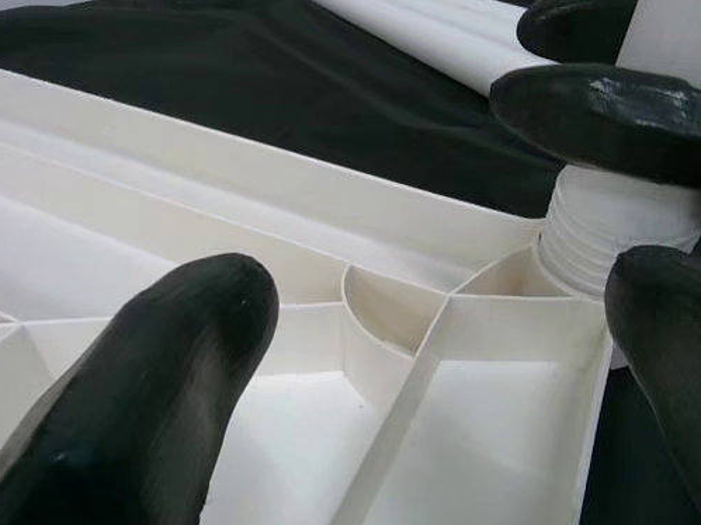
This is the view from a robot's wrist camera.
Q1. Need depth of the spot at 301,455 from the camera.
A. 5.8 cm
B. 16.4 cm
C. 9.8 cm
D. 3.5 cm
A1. B

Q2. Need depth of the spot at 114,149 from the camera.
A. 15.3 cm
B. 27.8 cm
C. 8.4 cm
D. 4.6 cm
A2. B

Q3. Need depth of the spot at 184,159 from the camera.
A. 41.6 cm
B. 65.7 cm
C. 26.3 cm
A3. C

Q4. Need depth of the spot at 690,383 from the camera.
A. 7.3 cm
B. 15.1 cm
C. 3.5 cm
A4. A

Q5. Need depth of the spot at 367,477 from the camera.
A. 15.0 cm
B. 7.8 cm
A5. A

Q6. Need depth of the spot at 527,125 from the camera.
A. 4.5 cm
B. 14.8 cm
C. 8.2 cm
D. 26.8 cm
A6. B

